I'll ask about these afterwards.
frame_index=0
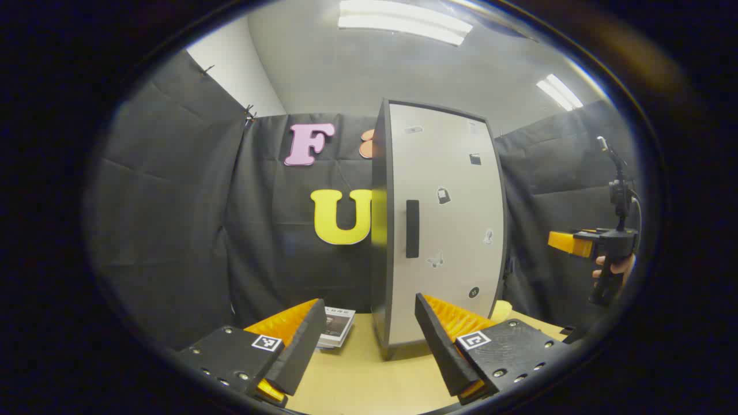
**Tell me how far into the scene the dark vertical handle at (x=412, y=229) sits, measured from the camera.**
about 0.429 m

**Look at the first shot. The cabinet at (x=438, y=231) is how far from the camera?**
about 0.461 m

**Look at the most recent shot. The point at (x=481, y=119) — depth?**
about 0.520 m

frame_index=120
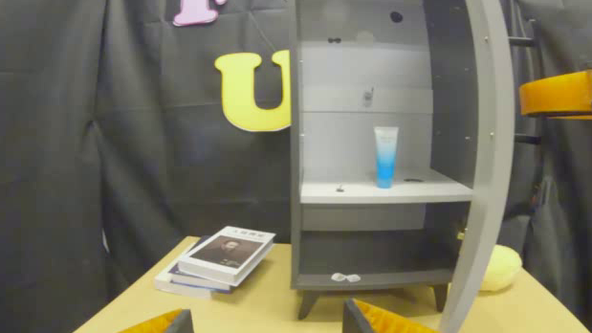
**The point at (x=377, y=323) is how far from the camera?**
about 0.129 m

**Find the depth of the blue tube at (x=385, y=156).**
about 0.619 m

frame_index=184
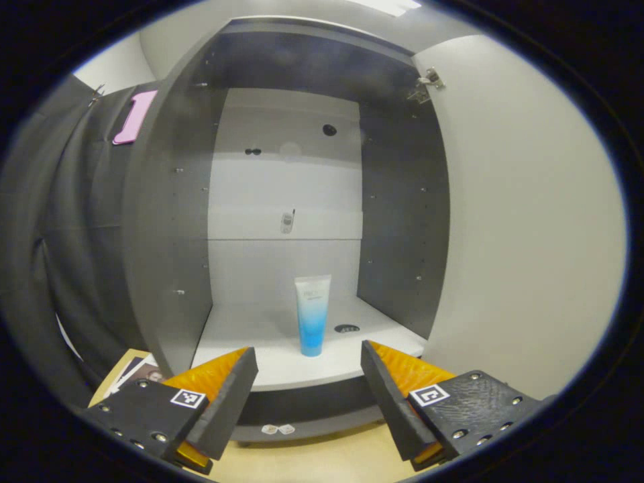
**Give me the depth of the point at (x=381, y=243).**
about 0.465 m

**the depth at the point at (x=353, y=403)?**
about 0.346 m

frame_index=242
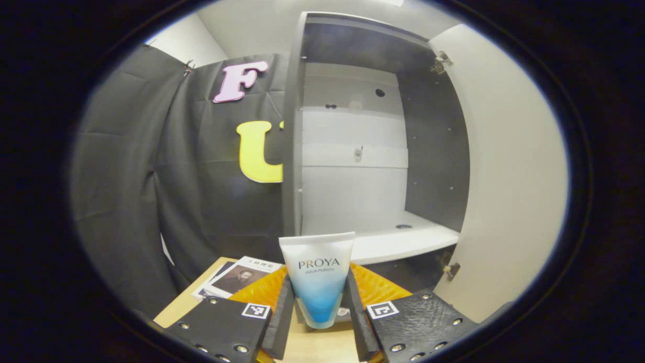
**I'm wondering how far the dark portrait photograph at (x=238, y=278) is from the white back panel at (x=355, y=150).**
about 0.634 m

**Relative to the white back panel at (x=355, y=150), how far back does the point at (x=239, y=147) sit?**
about 0.151 m

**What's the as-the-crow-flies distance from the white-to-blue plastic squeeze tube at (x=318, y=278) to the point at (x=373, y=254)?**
about 0.203 m

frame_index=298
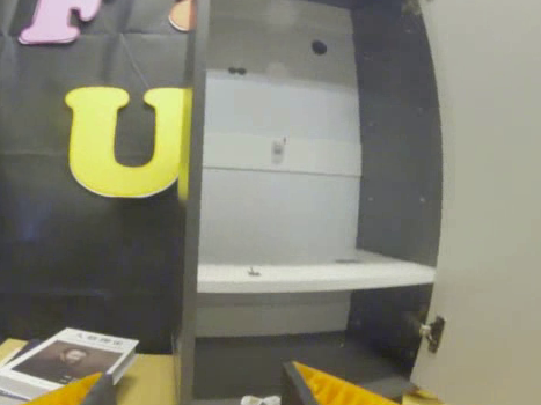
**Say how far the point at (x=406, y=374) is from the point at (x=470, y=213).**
about 0.320 m

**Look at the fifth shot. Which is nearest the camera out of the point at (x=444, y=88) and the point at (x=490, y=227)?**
the point at (x=490, y=227)

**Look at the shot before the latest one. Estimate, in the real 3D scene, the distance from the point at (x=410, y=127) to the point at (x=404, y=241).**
about 0.445 m

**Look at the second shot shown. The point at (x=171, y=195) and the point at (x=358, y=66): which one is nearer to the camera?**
the point at (x=358, y=66)

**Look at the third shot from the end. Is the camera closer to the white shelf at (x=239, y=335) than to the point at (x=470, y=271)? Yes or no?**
no

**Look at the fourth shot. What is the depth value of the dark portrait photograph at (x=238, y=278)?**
about 0.421 m

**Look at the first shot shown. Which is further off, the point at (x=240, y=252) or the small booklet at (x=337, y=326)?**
the point at (x=240, y=252)

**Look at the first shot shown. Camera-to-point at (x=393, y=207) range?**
about 0.454 m

